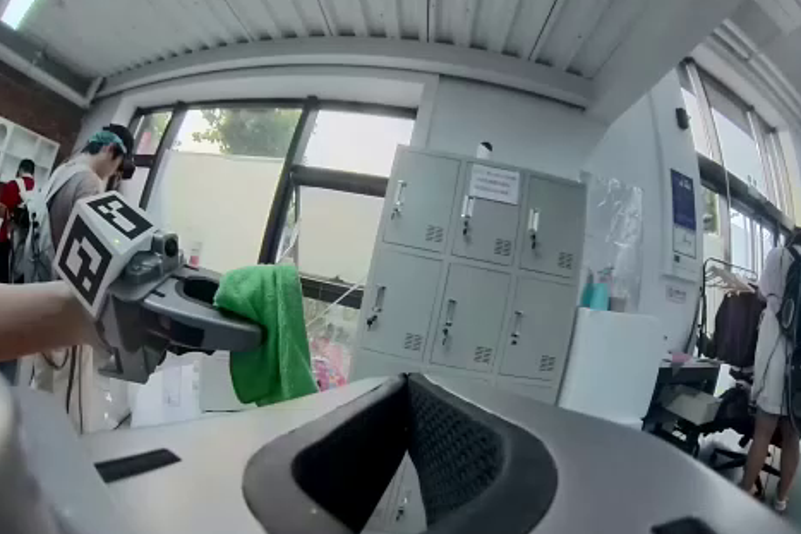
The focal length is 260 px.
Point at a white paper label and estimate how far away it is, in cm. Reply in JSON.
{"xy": [498, 184], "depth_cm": 110.4}
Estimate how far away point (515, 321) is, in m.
1.04
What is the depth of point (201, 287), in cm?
21.1
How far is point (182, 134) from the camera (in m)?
2.06
